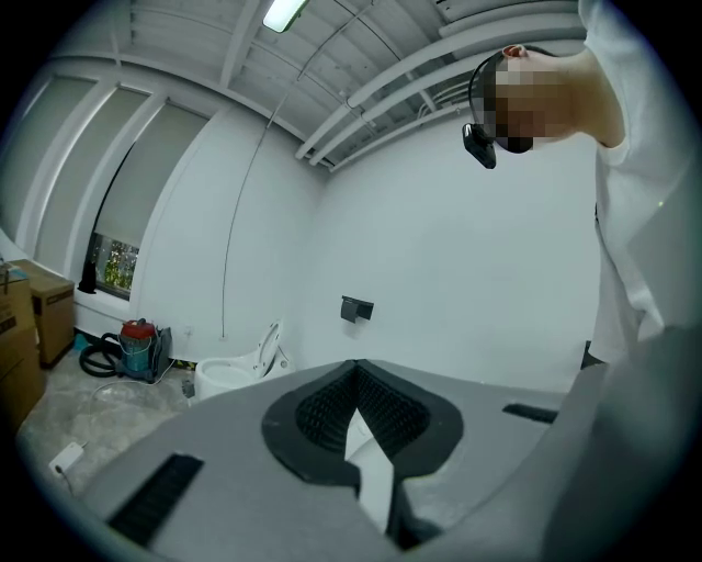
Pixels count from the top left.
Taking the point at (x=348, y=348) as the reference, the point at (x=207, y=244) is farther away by 24 centimetres.
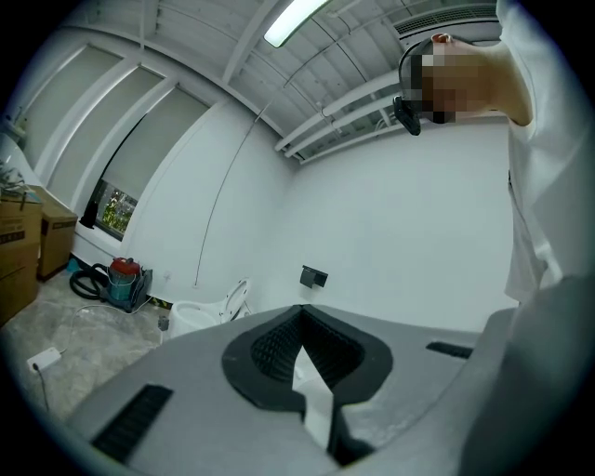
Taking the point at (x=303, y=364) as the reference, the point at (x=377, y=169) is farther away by 30 centimetres.
